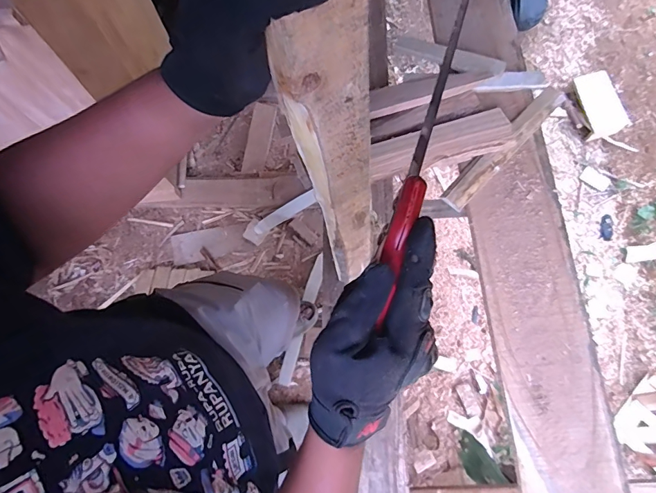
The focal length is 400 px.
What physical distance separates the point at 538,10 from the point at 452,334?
1.615 m

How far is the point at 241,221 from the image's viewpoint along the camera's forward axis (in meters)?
1.548

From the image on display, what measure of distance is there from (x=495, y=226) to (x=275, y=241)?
906mm

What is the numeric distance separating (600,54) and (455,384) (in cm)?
197.7

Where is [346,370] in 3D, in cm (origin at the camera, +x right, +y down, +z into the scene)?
(1.3, 8.9, 28.7)

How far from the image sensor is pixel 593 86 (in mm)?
2096

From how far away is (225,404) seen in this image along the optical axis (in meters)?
0.392

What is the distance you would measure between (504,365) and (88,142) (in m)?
0.742

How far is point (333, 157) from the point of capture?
41.2cm

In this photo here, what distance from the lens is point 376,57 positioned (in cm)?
98.7

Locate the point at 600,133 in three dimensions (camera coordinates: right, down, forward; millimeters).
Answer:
(1437, -597, 2102)

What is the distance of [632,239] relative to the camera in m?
2.047

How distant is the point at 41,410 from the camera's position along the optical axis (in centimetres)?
22.0

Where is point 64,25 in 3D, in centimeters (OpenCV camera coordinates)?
(-62.0, -51.9, 93.7)

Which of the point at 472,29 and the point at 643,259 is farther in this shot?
the point at 643,259

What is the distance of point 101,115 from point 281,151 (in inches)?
53.96

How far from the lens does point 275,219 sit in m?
1.490

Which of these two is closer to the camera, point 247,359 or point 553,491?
point 247,359

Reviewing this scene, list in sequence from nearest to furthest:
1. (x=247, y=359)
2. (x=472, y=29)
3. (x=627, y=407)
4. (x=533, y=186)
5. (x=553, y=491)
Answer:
(x=247, y=359), (x=553, y=491), (x=533, y=186), (x=472, y=29), (x=627, y=407)

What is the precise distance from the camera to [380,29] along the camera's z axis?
0.985 meters

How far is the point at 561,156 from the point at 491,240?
5.434 ft

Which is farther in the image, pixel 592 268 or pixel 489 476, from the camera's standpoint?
pixel 592 268

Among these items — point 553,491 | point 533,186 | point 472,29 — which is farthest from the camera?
point 472,29
